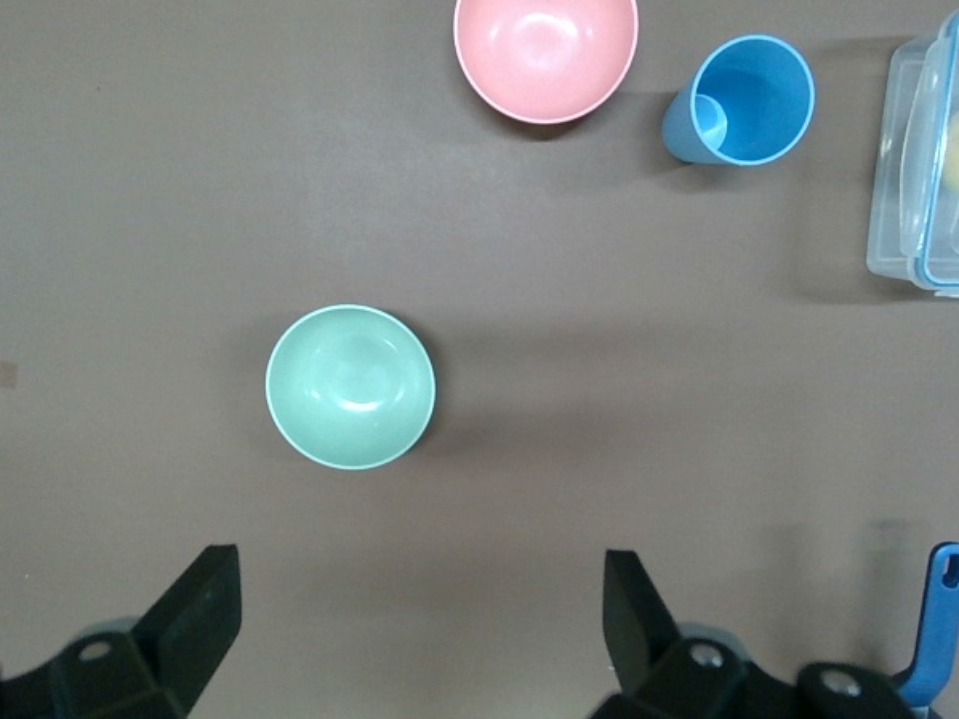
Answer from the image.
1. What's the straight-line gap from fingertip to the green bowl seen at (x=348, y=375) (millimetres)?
388
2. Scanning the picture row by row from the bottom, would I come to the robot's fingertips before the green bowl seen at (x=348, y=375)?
yes
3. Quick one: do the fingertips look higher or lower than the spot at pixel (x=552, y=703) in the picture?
higher
